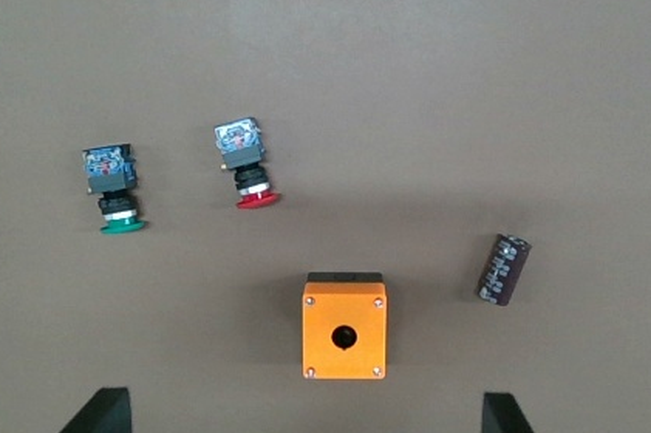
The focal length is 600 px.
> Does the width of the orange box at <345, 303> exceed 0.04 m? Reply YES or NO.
YES
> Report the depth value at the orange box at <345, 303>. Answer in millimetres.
Its depth is about 510 mm.
